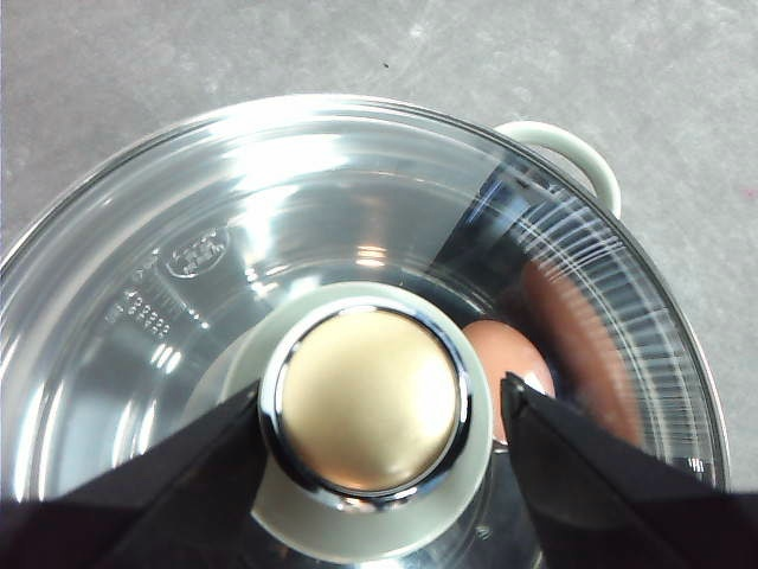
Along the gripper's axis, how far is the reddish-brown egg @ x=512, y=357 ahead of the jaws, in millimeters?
Looks like 102 mm.

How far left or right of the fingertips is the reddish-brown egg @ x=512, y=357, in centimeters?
Should be 5.7 cm to the right.

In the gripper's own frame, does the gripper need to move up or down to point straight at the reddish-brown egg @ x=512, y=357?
Shift down.

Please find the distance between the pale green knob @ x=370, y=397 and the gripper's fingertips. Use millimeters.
16 mm from the fingertips.

